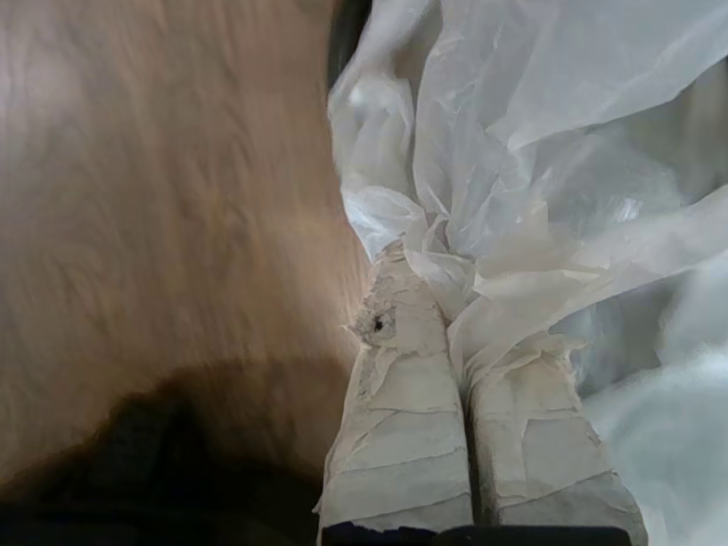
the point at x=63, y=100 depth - 0.493m
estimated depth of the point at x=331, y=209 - 0.516m
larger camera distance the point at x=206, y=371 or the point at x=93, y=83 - the point at x=206, y=371
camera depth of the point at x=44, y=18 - 0.470m
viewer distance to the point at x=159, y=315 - 0.570m
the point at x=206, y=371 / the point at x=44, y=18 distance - 0.339m
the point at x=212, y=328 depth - 0.572m
